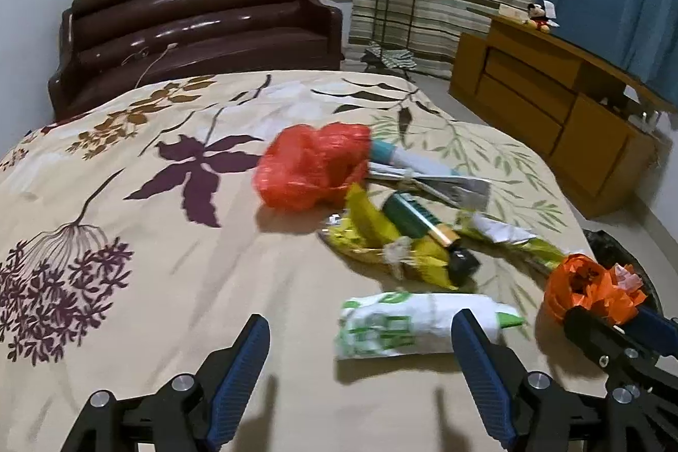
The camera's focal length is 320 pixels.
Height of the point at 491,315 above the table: 2.6 centimeters
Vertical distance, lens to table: 14.3 centimeters
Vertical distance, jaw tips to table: 2.3 centimeters
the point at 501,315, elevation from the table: 2.5 centimeters
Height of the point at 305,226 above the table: 0.0 centimeters
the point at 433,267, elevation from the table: 1.9 centimeters
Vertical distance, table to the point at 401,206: 1.8 centimeters
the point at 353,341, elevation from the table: 1.8 centimeters
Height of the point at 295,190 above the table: 2.2 centimeters
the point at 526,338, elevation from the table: 0.0 centimeters
